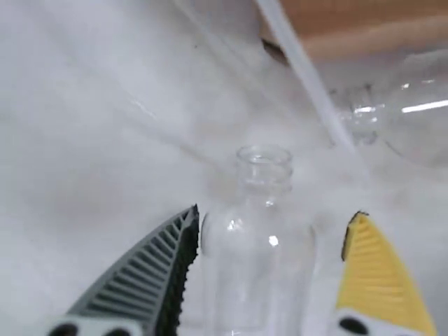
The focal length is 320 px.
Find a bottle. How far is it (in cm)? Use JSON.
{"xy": [257, 252], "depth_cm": 12.9}
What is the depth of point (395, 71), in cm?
11.7
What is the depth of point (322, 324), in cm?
16.3
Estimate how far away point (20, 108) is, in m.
0.124
